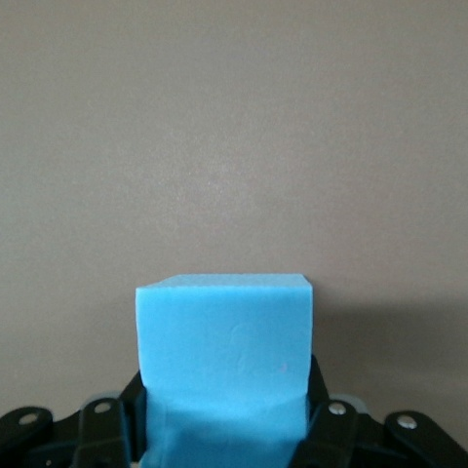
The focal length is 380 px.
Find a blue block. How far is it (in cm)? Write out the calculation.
Location: (225, 338)
Endpoints: (140, 370), (308, 370)
Apparent span = 308 - 140 = 168 px
True span: about 5.5 cm
Depth = focal length * true span / apparent span = 380 * 5.5 / 168 = 12.4 cm
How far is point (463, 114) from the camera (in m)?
0.181
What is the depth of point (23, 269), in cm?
19.4
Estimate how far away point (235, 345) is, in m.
0.123
